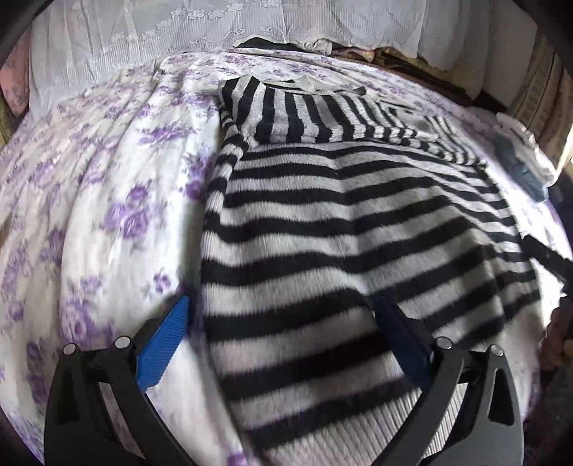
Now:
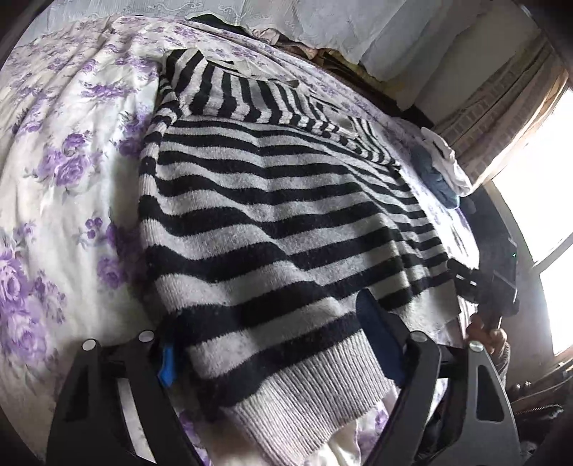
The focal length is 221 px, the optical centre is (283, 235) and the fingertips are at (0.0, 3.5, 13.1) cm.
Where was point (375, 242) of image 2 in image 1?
[468, 264]
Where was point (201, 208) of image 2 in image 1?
[273, 252]
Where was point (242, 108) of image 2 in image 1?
[310, 130]
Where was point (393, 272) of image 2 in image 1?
[486, 298]
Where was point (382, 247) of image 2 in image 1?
[475, 269]
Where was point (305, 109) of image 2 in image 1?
[378, 118]
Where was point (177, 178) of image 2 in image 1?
[247, 222]
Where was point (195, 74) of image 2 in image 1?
[255, 101]
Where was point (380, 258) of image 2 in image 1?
[473, 283]
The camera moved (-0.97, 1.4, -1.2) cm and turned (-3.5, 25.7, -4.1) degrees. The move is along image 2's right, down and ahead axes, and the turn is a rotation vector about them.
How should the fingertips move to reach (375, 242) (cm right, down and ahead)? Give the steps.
In image 1: (468, 264)
Lens distortion: too large to triangulate
Estimated depth ≈ 17.7 cm
Right of the camera ≈ 7.9 cm
Down from the camera ≈ 0.6 cm
Offset = (right, down, depth) - fingertips = (7.9, 0.6, 17.7) - (0.0, 3.5, 13.1) = (7.9, -2.9, 4.6) cm
If I closed now, would that point be between the fingertips? no
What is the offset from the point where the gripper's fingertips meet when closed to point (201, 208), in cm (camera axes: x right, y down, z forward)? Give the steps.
In image 1: (273, 252)
Lens distortion: too large to triangulate
Estimated depth ≈ 11.7 cm
Right of the camera ≈ -4.6 cm
Down from the camera ≈ -1.5 cm
Offset = (right, down, depth) - fingertips = (-4.6, -1.5, 11.7) - (0.0, 3.5, 13.1) = (-4.6, -5.0, -1.4) cm
If I closed now, would that point be between the fingertips? no
